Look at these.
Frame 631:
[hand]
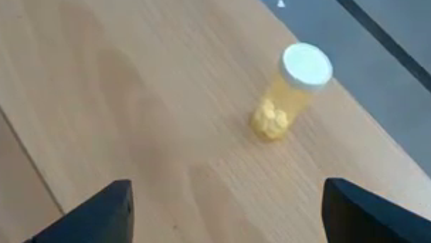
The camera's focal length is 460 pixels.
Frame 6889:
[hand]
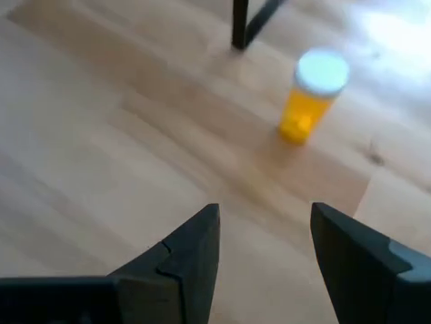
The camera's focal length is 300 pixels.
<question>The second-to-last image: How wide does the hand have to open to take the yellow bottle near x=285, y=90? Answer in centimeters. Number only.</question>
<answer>2.3</answer>
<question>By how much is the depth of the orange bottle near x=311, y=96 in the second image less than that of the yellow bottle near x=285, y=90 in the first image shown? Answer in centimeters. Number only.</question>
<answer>9.5</answer>
